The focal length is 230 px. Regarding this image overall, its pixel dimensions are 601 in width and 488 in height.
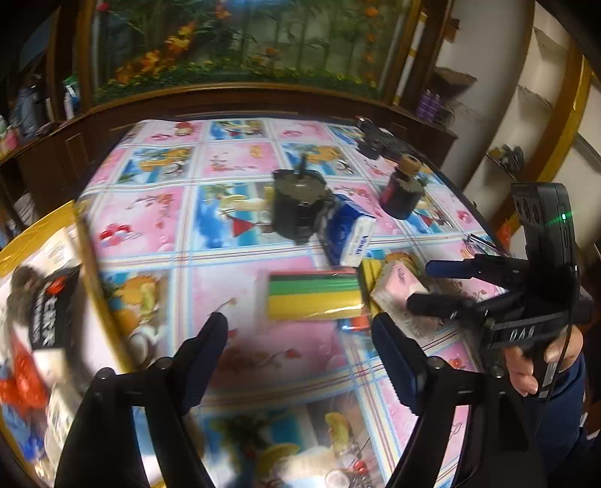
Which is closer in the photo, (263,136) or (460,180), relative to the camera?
(263,136)

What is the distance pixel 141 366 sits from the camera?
0.15 m

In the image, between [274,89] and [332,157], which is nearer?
[332,157]

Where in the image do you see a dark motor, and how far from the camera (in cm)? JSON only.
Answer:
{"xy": [299, 205], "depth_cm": 22.9}

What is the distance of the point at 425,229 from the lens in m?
0.34

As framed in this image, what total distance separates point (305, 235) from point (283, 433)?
197 mm

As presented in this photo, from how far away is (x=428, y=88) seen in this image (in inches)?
42.73

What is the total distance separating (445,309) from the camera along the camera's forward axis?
0.456ft

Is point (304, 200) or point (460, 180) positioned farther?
point (460, 180)

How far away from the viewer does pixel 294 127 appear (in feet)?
1.69

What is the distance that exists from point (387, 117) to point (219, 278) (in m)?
1.51

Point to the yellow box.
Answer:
(45, 233)

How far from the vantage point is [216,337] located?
0.10 m

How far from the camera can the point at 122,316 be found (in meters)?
0.17

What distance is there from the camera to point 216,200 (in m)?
0.29

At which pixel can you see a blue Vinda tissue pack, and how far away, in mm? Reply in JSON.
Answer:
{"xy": [349, 233], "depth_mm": 207}

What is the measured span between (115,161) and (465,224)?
27.41 inches

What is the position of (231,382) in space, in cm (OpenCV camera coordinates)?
(-5.5, 10.5, 15.9)

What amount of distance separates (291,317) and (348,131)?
559 millimetres

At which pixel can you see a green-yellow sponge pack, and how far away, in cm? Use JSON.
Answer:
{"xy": [314, 297], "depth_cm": 19.5}

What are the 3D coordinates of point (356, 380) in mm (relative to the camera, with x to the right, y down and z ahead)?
(49, 112, 177)
